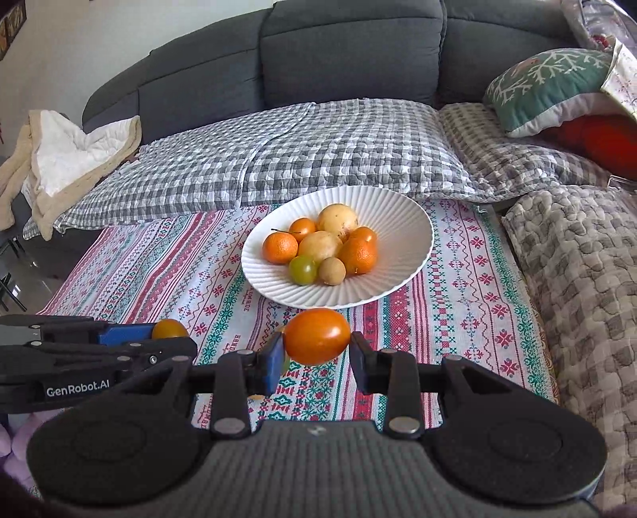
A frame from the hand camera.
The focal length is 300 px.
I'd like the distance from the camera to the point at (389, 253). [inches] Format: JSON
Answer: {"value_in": 12.2}
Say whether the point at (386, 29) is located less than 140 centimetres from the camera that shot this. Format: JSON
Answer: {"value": true}
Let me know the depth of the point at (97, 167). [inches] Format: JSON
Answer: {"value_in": 34.4}
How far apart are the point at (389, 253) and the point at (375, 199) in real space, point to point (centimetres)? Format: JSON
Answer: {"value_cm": 9.6}
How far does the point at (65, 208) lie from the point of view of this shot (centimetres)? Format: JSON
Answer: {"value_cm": 73.9}
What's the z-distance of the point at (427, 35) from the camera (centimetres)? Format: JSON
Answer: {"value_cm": 58.9}
